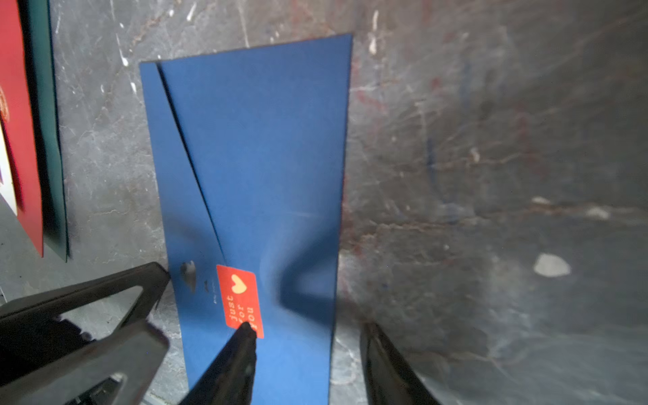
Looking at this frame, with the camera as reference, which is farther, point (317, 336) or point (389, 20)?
point (317, 336)

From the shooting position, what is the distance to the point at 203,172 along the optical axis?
0.112 meters

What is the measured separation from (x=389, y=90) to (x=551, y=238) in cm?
6.1

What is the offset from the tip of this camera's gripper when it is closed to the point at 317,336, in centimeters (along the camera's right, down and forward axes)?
(0.2, 0.8, 1.2)

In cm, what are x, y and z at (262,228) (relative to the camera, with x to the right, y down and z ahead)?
(-2.3, 1.1, 10.5)

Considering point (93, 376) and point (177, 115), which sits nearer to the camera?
point (93, 376)

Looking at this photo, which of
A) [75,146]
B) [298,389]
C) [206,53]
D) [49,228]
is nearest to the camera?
[206,53]

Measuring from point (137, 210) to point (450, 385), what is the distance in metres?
0.184

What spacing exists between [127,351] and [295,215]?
7.6 cm

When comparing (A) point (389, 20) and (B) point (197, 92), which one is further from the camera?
(B) point (197, 92)

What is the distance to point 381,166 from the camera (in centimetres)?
7.8

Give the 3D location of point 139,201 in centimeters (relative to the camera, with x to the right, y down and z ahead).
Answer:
(-10.7, -0.1, 14.1)

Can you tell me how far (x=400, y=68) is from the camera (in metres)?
0.069

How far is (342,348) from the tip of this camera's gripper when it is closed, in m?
0.019

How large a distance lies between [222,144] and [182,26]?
49 mm

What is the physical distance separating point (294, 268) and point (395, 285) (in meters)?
0.043

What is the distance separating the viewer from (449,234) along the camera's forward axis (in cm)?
7.4

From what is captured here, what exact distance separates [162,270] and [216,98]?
4.22 inches

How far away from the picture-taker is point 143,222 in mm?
144

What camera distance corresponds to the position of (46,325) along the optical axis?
0.390 feet

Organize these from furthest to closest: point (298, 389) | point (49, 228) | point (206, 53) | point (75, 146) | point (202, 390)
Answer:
point (49, 228) > point (75, 146) > point (298, 389) > point (206, 53) > point (202, 390)

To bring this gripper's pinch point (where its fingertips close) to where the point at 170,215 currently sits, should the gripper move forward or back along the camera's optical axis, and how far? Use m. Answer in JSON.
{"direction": "forward", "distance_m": 0.035}

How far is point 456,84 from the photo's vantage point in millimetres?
65

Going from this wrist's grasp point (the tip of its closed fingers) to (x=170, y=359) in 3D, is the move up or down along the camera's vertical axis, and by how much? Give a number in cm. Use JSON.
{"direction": "down", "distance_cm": 6.1}

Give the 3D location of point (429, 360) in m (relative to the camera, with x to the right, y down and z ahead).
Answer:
(0.045, 0.056, 0.087)

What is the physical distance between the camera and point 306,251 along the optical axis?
9.8 centimetres

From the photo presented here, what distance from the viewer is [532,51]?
57 millimetres
